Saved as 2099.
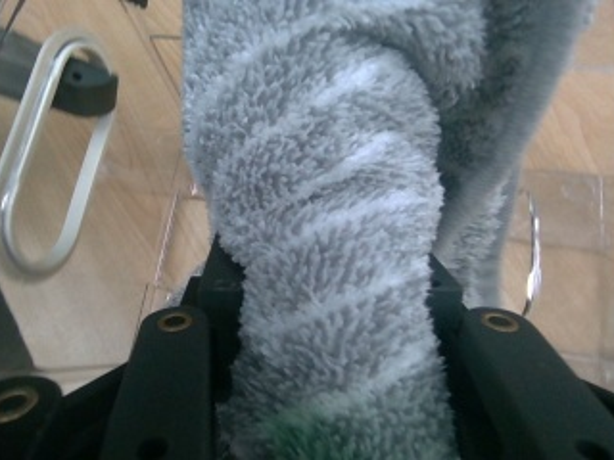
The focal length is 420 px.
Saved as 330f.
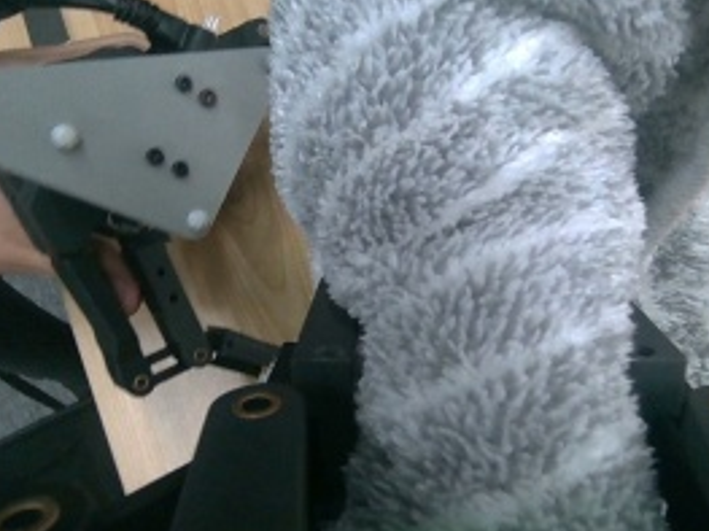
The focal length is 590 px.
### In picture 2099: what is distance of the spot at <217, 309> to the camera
7.6 cm

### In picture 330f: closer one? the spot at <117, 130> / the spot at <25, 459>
the spot at <117, 130>

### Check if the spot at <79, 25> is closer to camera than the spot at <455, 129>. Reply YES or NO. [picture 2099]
NO

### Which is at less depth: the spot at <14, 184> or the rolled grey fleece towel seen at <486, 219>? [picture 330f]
the rolled grey fleece towel seen at <486, 219>

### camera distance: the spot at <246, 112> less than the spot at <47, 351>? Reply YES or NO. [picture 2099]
YES

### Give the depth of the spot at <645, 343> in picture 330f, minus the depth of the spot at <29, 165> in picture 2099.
-17.4 cm

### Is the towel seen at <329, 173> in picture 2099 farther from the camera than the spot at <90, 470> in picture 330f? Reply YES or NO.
NO

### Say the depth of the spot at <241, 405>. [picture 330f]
7.4 cm

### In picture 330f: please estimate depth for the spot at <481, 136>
7.1 cm

